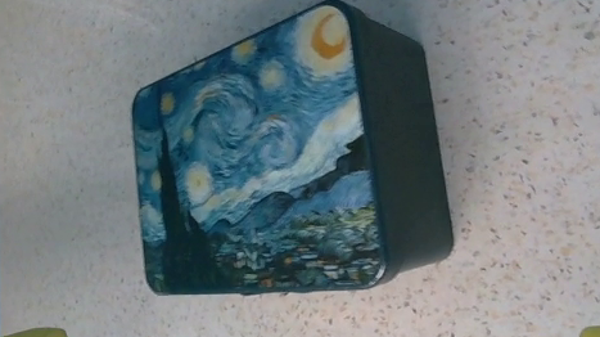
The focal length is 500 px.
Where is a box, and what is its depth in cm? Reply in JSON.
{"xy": [288, 153], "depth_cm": 23.9}
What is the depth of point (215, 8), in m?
0.39
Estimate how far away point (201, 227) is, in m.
0.28
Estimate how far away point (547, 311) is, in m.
0.23
